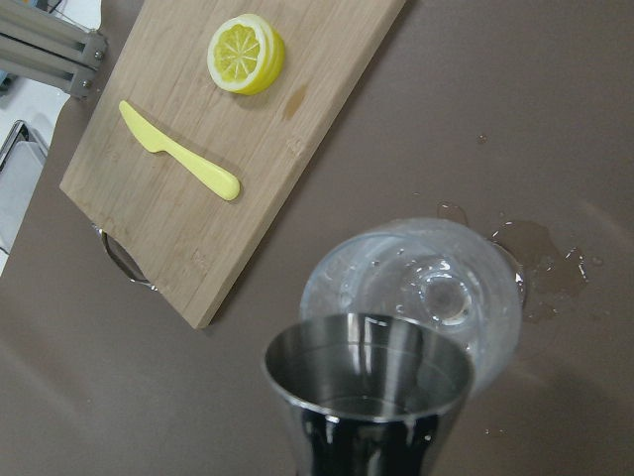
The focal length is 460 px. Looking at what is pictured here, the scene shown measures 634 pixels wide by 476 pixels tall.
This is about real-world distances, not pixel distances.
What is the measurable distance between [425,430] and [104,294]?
442 millimetres

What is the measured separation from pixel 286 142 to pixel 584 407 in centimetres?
28.2

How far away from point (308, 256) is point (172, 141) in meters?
0.167

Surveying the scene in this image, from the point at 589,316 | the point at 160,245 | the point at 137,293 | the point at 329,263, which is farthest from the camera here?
the point at 137,293

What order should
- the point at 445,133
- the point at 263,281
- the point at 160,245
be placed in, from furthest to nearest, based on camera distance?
the point at 160,245
the point at 263,281
the point at 445,133

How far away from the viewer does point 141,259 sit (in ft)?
1.464

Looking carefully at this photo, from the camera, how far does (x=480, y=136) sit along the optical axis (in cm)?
32.3

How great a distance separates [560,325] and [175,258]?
31.8 cm

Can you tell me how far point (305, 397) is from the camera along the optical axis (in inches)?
6.83

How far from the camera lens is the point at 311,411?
0.134 m

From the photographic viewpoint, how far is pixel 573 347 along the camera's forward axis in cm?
29.6

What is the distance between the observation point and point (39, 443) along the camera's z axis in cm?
54.0

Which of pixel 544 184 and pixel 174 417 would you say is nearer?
pixel 544 184

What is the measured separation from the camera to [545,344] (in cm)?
30.4

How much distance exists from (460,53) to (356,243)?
0.236m

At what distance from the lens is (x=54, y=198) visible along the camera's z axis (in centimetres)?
52.8

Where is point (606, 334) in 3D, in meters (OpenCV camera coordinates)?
(0.181, 0.059, 0.288)

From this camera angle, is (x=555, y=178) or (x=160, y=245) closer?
(x=555, y=178)

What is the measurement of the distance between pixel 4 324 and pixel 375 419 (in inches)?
23.55

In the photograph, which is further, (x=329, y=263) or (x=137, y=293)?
(x=137, y=293)

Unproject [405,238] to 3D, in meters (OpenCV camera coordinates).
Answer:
(0.030, -0.001, 0.159)

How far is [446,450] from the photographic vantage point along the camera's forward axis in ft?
1.088

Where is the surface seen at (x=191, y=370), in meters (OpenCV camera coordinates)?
(-0.119, 0.123, 0.437)
